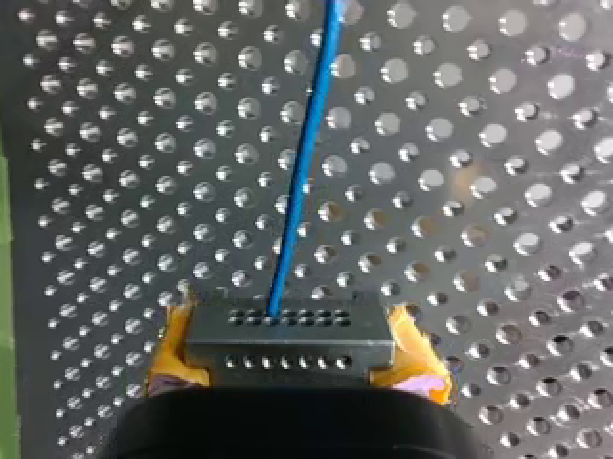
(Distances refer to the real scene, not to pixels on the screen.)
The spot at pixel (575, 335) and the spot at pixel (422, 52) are 12.9 centimeters apart.
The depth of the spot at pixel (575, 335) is 23.9 centimeters.
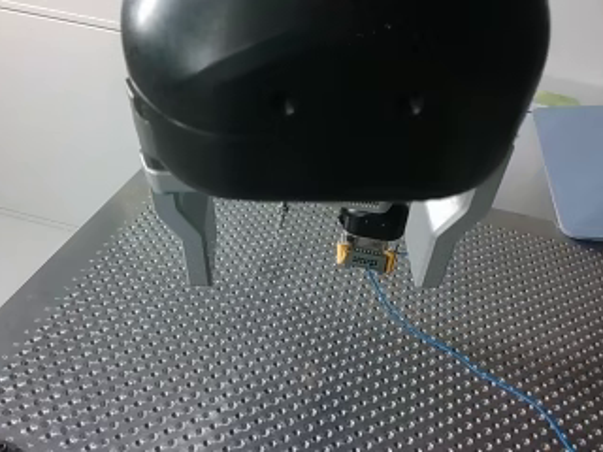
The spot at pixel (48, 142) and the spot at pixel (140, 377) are 131.2 centimeters apart.
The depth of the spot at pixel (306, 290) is 75.2 centimeters.
